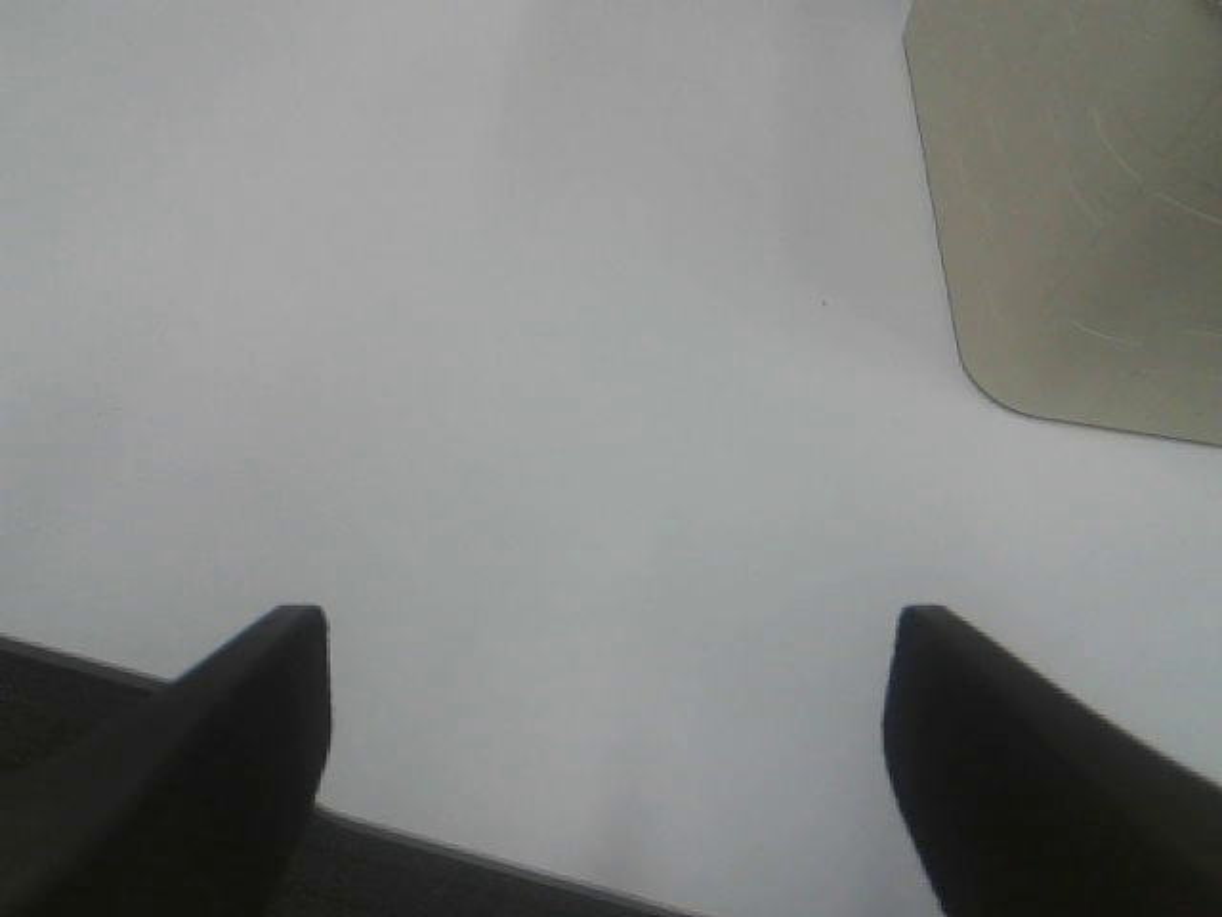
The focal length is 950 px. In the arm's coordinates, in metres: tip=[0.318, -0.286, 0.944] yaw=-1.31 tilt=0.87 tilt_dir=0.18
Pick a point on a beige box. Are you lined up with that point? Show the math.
Beige box: pixel (1079, 213)
Going straight down, the gripper lands at: (530, 848)
Error right in the picture: about 0.196 m
Error up in the picture: about 0.213 m
Picture right, in the arm's axes = (cos(yaw), sin(yaw)) = (cos(-1.31), sin(-1.31)) = (0.258, -0.966)
Picture up, in the arm's axes = (-sin(yaw), cos(yaw)) = (0.966, 0.258)
Move = error right * picture right + error up * picture up = 0.196 * (0.258, -0.966) + 0.213 * (0.966, 0.258) = (0.256, -0.134) m
Goal = tip + move = (0.318, -0.286) + (0.256, -0.134) = (0.574, -0.420) m
Length of the move = sqrt(0.256^2 + (-0.134)^2) = 0.289 m
Lined up (within 0.02 m)? 0.289 >= 0.02, so no
